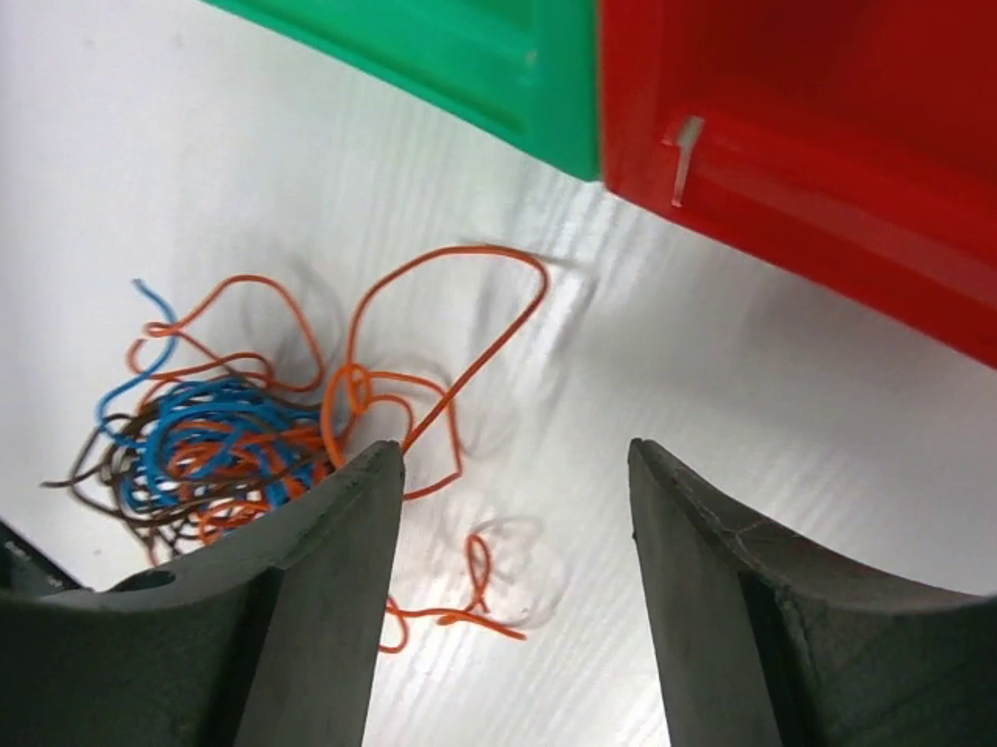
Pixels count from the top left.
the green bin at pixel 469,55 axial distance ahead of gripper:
40 mm.
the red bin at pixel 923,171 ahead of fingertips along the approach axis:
11 mm.
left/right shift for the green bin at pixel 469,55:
7 mm to the left.
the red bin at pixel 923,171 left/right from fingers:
66 mm to the right.
